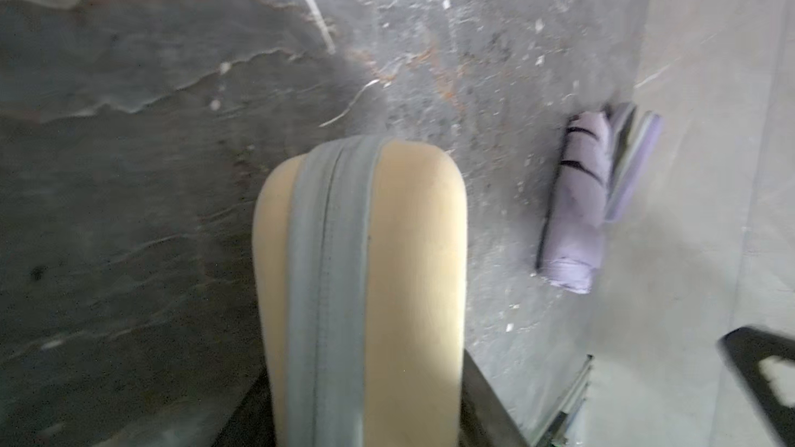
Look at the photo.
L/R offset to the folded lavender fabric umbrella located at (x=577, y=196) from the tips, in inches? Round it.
8 inches right
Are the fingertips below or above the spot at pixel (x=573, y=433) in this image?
above
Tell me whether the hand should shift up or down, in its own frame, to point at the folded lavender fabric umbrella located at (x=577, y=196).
down
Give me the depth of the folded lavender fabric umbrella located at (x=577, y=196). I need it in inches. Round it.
13 inches
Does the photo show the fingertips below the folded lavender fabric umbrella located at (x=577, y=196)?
yes
